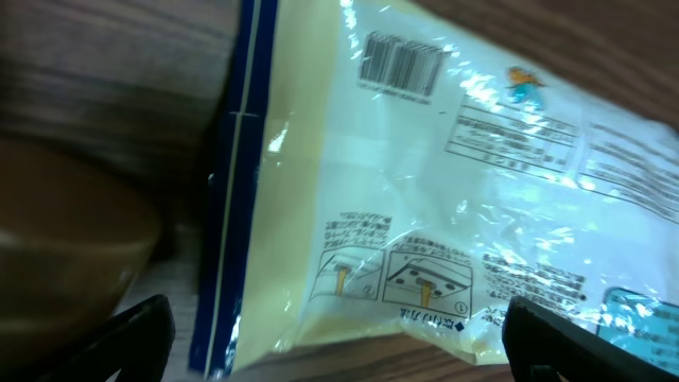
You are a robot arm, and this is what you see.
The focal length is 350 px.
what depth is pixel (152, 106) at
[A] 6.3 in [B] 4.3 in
[B]
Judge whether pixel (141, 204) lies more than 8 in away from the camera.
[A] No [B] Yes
[A]
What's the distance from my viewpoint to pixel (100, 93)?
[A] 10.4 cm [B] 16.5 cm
[A]
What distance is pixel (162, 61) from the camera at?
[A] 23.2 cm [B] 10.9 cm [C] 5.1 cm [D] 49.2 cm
[B]
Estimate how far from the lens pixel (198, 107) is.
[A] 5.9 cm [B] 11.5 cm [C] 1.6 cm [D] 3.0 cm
[B]
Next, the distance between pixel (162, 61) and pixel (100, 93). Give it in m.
0.021 m.
